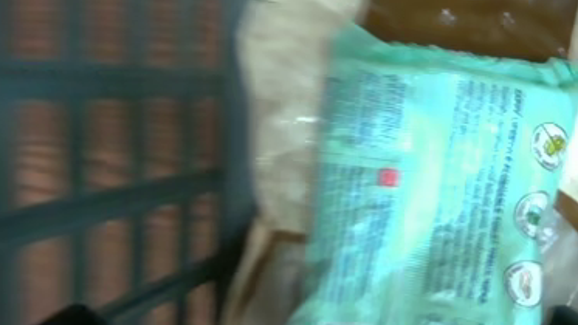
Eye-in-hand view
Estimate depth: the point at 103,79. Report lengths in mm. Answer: 147
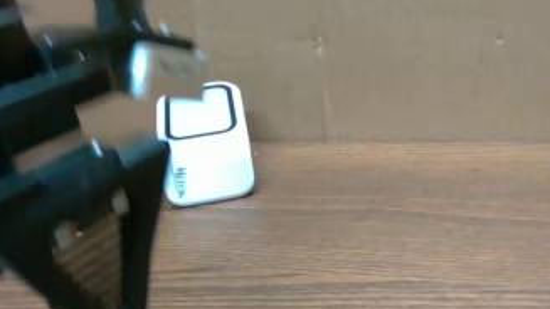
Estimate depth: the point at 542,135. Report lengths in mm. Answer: 571
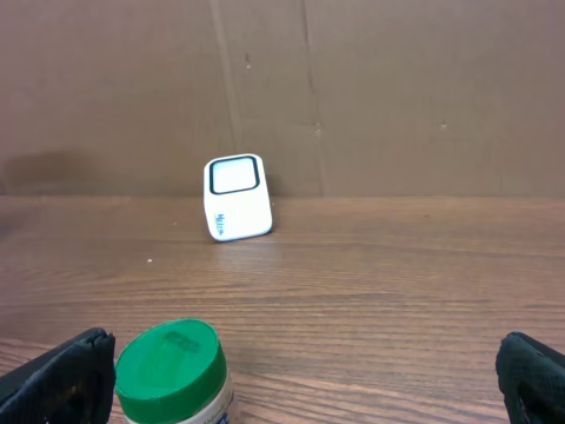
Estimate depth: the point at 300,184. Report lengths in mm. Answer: 664
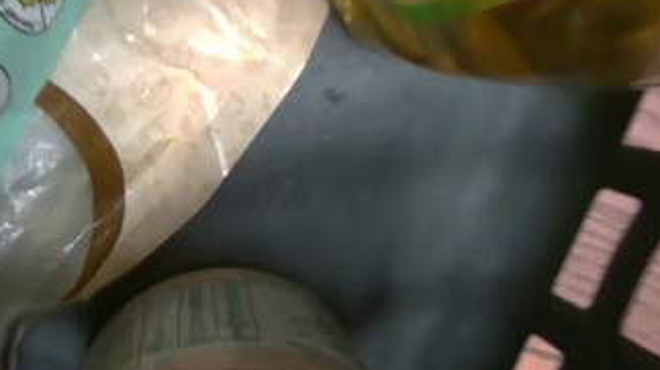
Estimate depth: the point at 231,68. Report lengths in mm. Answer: 142
